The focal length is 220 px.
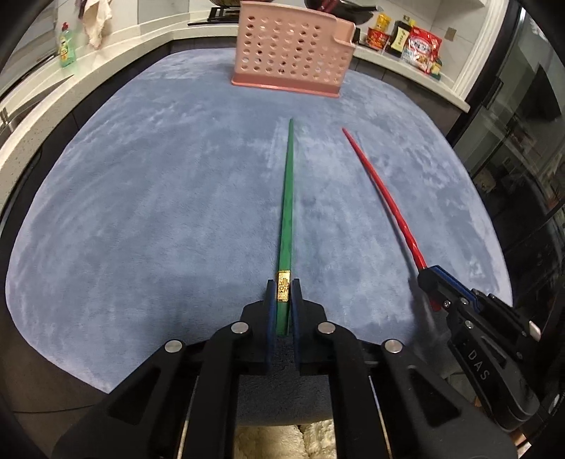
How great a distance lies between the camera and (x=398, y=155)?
0.850 feet

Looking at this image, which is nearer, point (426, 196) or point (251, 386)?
point (251, 386)

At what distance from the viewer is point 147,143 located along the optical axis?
0.614 ft

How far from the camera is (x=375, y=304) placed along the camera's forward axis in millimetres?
147

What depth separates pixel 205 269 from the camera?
13.8cm

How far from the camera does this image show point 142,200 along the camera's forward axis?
0.502 ft

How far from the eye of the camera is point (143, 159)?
6.91 inches

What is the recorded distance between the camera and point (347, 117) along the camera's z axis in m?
0.284

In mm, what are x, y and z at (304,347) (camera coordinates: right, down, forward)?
(8, 42, 69)

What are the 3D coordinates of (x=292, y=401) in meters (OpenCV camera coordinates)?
(0.006, 0.107, 0.103)

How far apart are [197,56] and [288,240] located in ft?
1.692

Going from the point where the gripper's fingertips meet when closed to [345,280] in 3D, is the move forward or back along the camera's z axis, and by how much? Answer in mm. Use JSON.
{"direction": "forward", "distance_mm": 22}

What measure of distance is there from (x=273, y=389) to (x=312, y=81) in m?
0.386

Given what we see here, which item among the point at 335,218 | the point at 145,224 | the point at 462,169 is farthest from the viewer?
the point at 462,169

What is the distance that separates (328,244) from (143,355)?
156 millimetres

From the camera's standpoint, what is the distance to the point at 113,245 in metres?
0.129

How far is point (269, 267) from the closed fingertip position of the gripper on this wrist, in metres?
0.021

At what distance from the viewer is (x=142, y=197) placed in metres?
0.155

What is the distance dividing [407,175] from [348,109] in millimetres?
146

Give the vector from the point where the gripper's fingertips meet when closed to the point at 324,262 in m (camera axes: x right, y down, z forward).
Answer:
(0.031, -0.010, 0.026)

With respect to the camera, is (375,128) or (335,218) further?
(375,128)

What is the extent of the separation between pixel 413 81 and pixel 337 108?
70.1 cm

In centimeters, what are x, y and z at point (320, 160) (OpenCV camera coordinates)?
(3.8, -7.1, 21.4)

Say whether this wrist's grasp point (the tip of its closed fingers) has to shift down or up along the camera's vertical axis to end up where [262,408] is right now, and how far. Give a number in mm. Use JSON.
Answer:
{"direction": "down", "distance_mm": 74}

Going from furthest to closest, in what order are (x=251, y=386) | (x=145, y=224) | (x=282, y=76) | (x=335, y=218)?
1. (x=282, y=76)
2. (x=335, y=218)
3. (x=145, y=224)
4. (x=251, y=386)

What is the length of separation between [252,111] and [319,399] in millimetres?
298

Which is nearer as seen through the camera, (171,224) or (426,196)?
(171,224)
